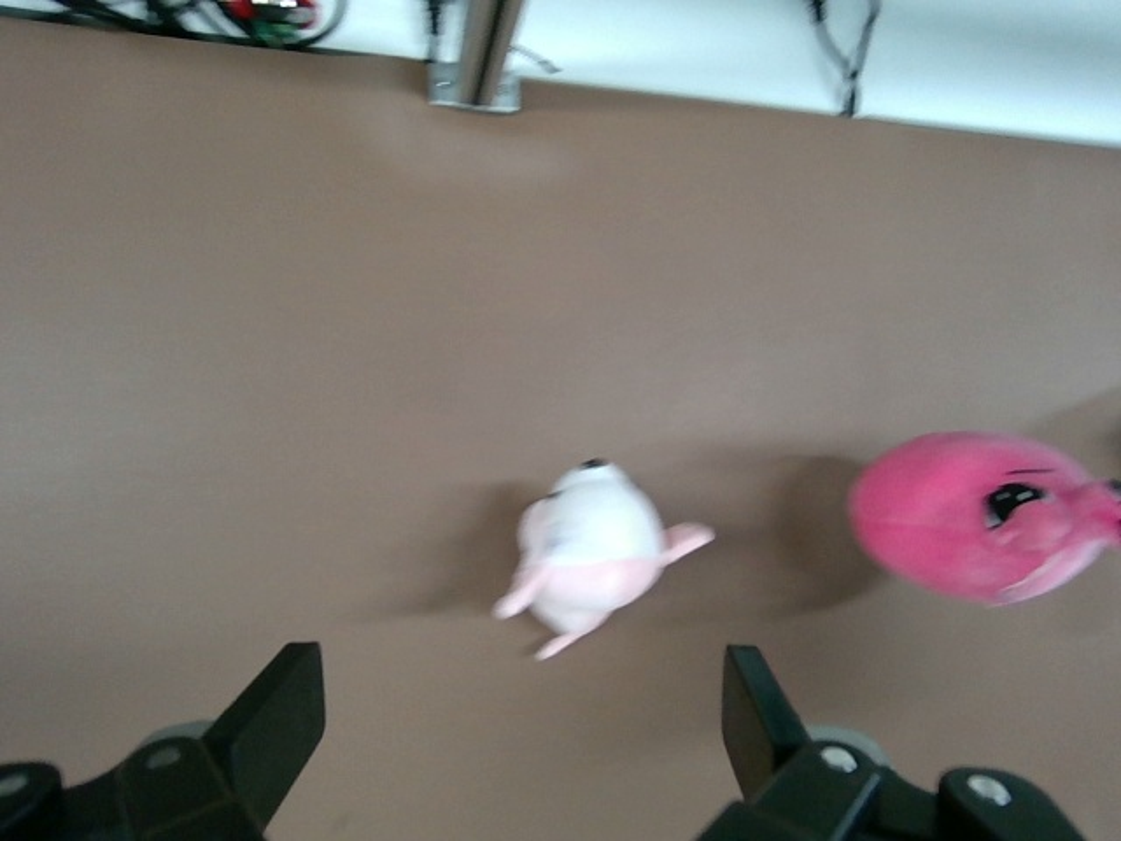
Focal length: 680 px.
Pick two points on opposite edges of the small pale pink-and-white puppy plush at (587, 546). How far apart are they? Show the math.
Real size ≈ 15.2 cm
Edges: (498, 617), (648, 499)
Size in the image = sqrt((648 - 498)^2 + (617 - 499)^2) = 191 px
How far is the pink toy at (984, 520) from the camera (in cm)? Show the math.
Real size ≈ 13.3 cm
Edges: (980, 599), (990, 433)
Size in the image = sqrt((990 - 980)^2 + (599 - 433)^2) = 166 px
Depth = focal length * real size / size in the image = 680 * 13.3 / 166 = 54.5 cm
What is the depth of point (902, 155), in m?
0.765
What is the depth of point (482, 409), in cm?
63.0
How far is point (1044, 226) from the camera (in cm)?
81.1
